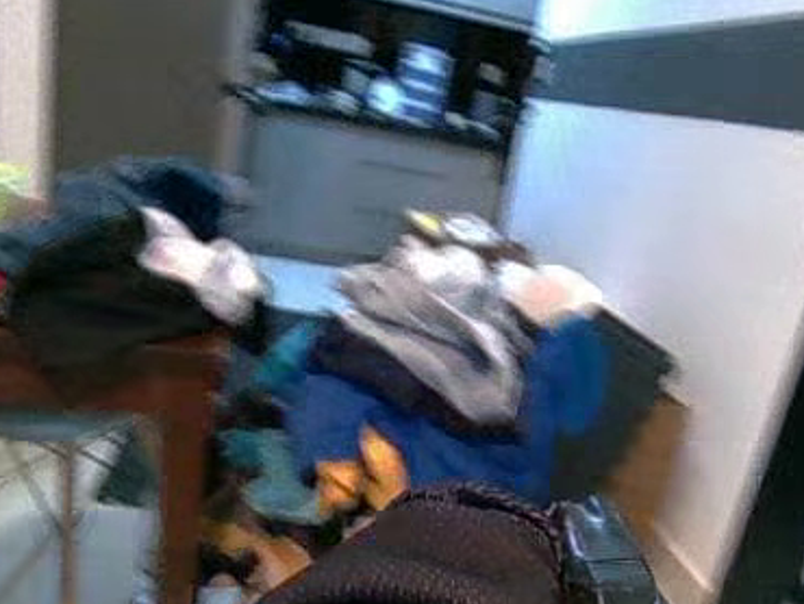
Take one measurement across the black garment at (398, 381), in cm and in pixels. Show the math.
Real span: about 22.4 cm
Endpoints: (316, 340), (512, 438)
Apparent span = sqrt((512 - 316)^2 + (438 - 340)^2) = 219 px
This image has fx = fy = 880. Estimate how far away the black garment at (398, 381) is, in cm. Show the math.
Distance = focal length * real span / apparent span = 880 * 22.4 / 219 = 90.0 cm
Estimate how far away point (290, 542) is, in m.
0.903
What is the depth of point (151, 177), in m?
0.857
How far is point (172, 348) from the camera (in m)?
0.765
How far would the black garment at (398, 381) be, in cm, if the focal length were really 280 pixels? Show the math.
Distance = focal length * real span / apparent span = 280 * 22.4 / 219 = 28.6 cm
